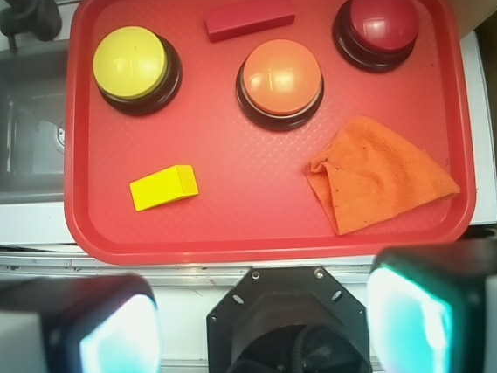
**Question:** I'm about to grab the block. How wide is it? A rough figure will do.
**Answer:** 31 mm

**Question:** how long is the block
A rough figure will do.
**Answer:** 64 mm

